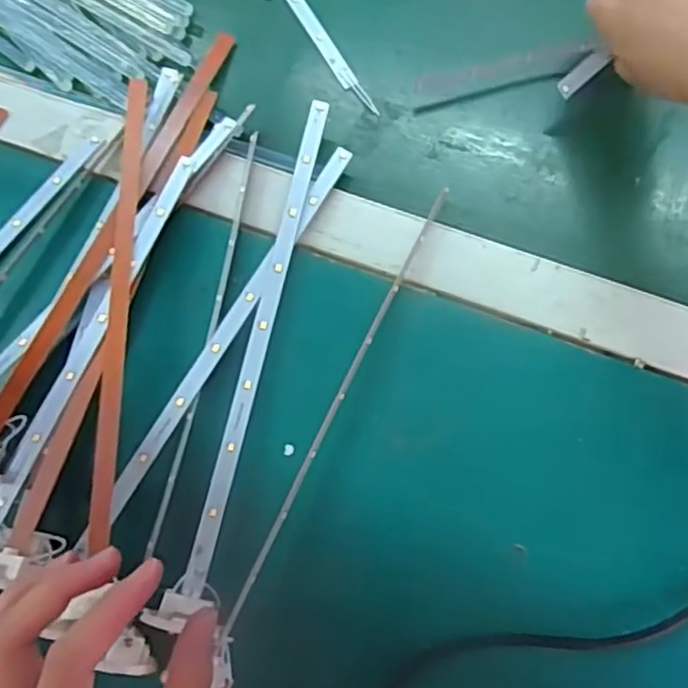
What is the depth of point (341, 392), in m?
0.36
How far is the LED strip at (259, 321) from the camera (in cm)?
36.4
